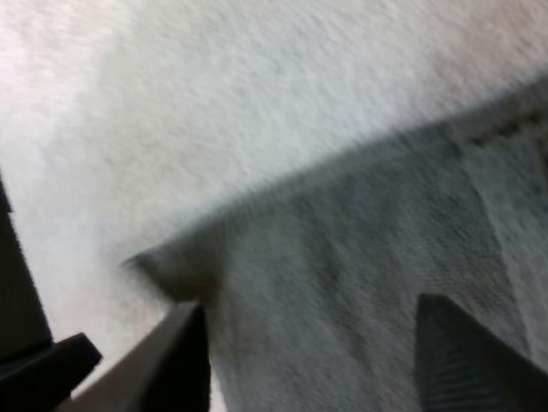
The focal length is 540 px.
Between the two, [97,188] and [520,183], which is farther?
[97,188]

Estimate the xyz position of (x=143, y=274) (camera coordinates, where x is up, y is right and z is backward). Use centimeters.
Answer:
(-5.4, -10.3, -43.1)

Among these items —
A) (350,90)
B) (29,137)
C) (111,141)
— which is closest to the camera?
(350,90)

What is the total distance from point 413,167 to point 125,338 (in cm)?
35.6

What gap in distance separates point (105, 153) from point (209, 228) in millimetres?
140

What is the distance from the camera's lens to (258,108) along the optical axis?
27.9cm

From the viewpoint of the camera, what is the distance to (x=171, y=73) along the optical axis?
0.331 meters

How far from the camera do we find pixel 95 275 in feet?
1.681

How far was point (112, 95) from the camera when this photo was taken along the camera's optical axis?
15.61 inches

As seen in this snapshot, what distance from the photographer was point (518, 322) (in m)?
0.196

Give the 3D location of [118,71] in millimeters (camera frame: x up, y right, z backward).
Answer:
(93, -107, -381)

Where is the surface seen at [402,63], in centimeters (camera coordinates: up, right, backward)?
(5.4, 4.9, -20.8)

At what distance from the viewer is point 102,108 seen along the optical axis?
415mm

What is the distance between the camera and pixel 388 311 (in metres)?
0.242

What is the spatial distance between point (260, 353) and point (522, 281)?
0.181m

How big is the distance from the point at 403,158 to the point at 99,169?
0.302m

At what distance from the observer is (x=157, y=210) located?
39.2 cm

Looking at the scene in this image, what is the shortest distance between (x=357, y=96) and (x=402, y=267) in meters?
0.075

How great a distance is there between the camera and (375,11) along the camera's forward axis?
211 millimetres

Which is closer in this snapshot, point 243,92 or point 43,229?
point 243,92

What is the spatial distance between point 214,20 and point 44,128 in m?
0.297

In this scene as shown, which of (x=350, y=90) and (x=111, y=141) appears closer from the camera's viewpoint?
(x=350, y=90)

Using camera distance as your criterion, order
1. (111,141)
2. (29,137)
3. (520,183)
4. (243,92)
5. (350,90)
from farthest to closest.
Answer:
(29,137), (111,141), (243,92), (350,90), (520,183)
